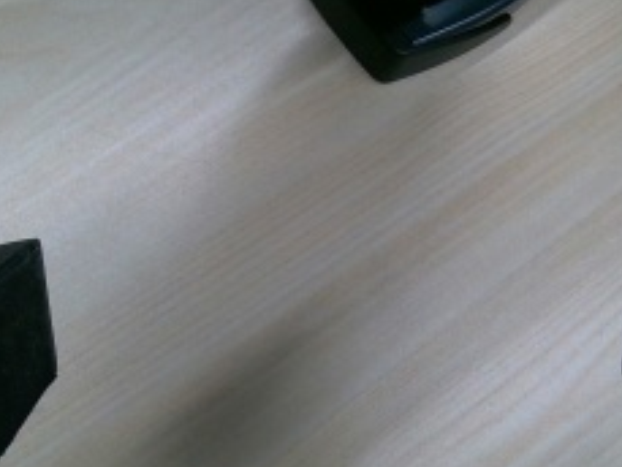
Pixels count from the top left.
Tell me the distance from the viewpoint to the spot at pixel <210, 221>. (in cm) 16.4 cm
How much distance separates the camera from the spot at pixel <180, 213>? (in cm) 16.4 cm
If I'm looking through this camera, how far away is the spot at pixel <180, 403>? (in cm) 14.9 cm
